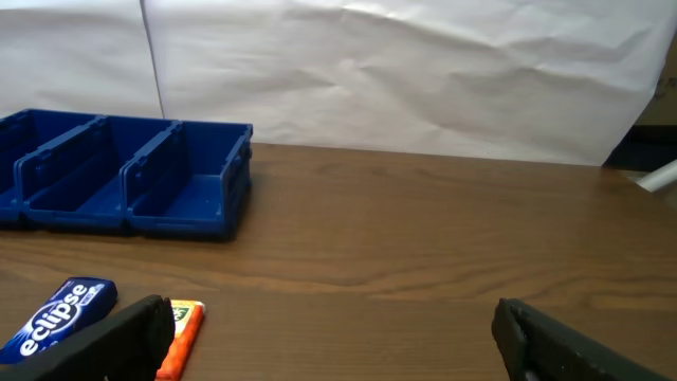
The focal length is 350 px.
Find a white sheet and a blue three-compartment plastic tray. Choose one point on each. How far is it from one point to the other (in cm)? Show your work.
White sheet: pixel (482, 78), depth ≈ 56.0 cm
Blue three-compartment plastic tray: pixel (104, 173), depth ≈ 44.9 cm
Gap in the image plane ≈ 56.4 cm
Depth gap = 56.0 - 44.9 = 11.1 cm
Distance = sqrt(gap in the image plane^2 + depth gap^2) = sqrt(56.4^2 + 11.1^2) = 57.5 cm
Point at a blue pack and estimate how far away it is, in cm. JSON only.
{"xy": [83, 301], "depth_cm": 26.8}
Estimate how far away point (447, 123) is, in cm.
60.0
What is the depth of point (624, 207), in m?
0.519
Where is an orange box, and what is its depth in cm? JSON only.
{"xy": [188, 308], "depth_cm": 28.0}
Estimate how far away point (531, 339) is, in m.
0.081
